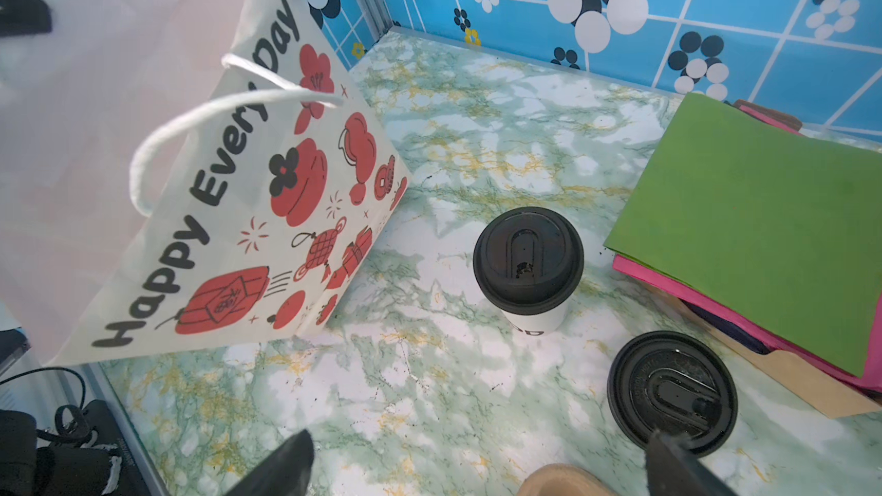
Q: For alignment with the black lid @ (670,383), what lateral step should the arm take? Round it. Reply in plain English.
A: Roughly 0.15m to the right for the black lid @ (670,383).
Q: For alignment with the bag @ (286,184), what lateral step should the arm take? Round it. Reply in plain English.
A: Roughly 0.14m to the left for the bag.
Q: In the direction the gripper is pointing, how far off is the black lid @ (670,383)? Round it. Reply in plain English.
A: About 0.13m.
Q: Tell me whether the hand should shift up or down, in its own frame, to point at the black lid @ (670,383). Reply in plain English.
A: To aim directly at the black lid @ (670,383), the end effector must shift, in its own frame, down.
